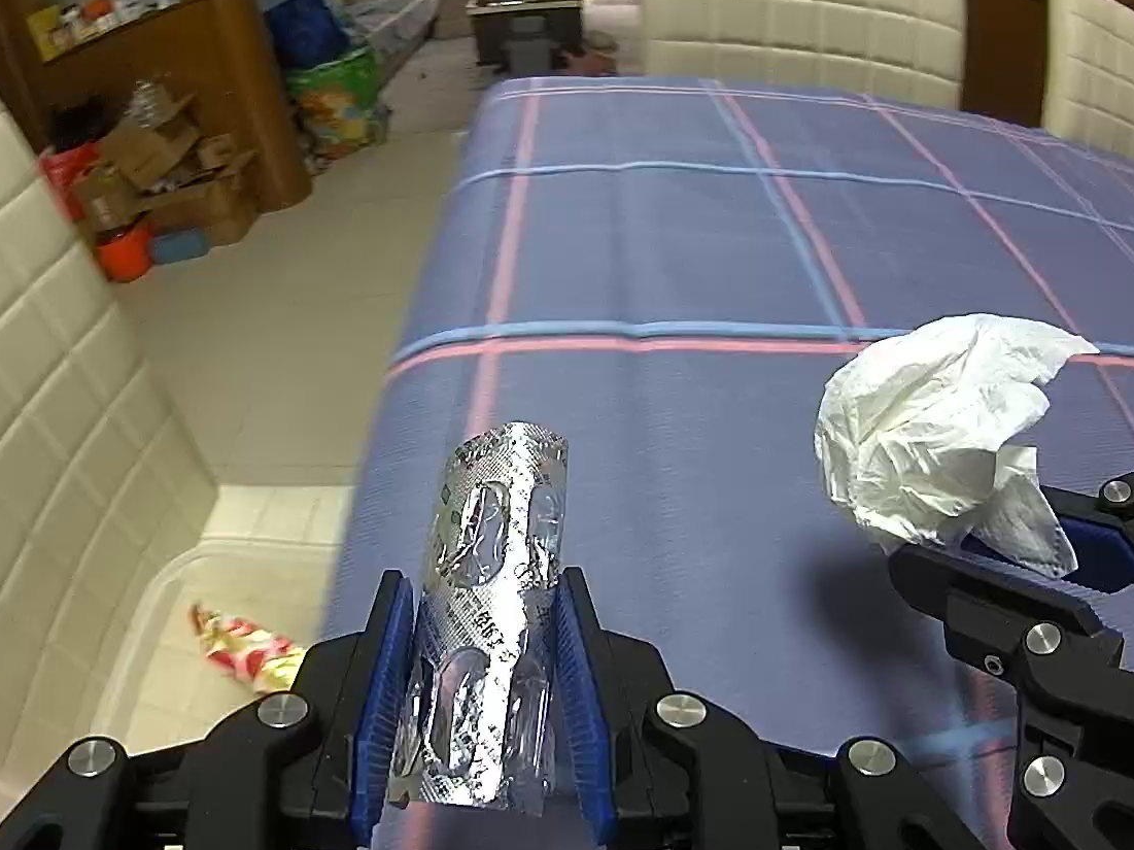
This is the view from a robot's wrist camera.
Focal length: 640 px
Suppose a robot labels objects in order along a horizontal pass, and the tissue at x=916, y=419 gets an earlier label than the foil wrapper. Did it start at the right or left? right
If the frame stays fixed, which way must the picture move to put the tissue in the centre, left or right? left
